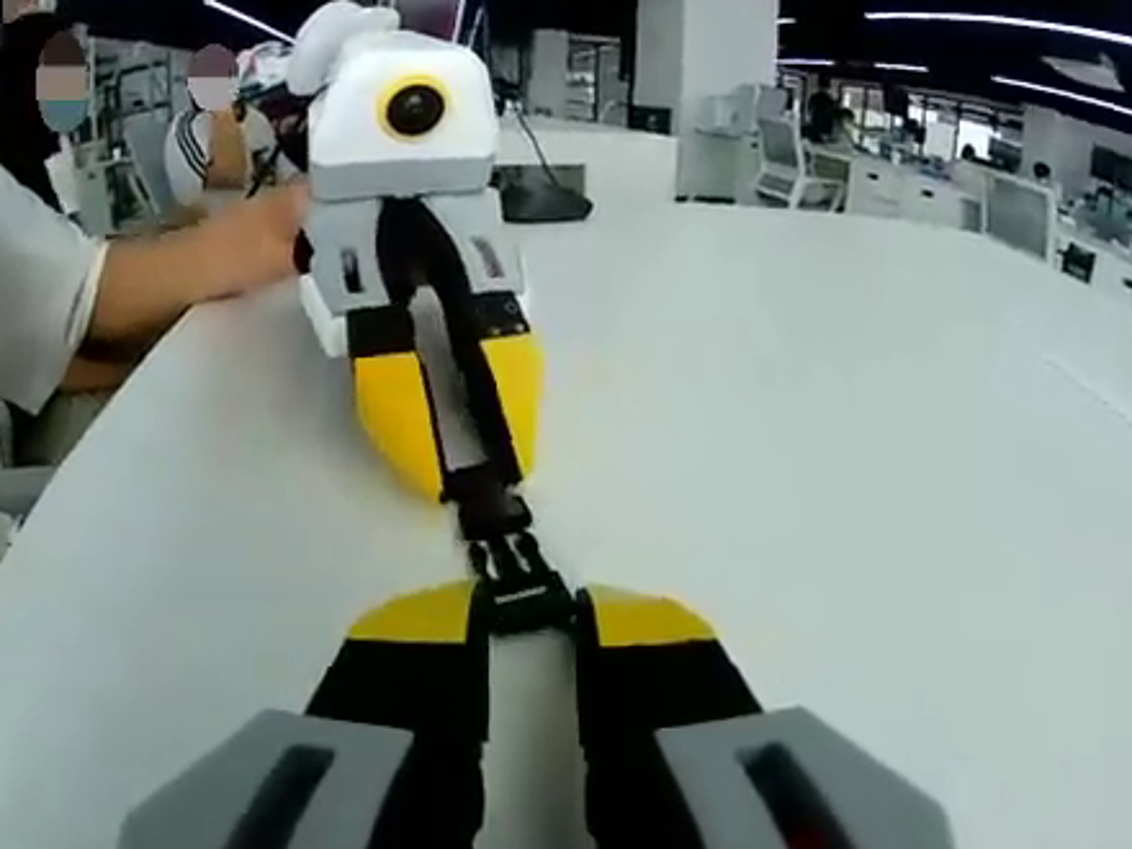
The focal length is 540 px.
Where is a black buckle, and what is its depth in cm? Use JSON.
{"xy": [528, 595], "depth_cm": 12.6}
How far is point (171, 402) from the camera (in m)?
0.209
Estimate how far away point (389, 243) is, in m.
0.217
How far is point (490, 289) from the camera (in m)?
0.199
